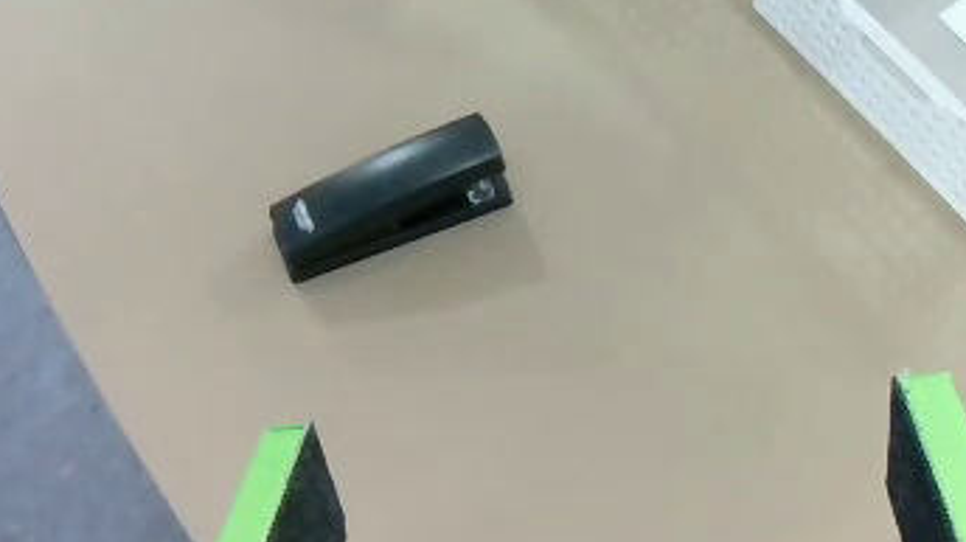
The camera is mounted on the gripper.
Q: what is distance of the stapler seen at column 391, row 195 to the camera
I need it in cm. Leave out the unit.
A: 48
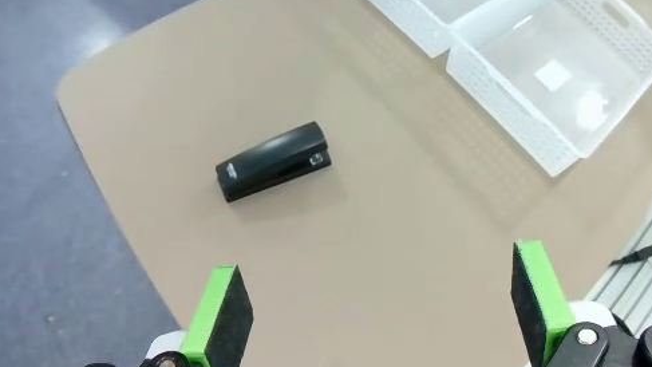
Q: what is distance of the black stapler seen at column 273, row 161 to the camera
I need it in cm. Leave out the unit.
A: 48
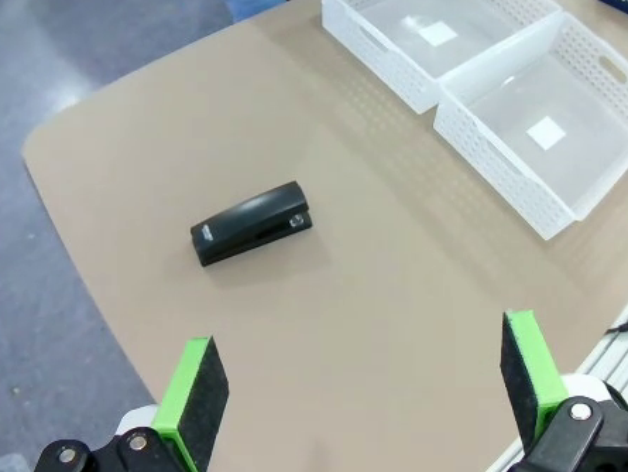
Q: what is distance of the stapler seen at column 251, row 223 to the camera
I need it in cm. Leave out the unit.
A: 48
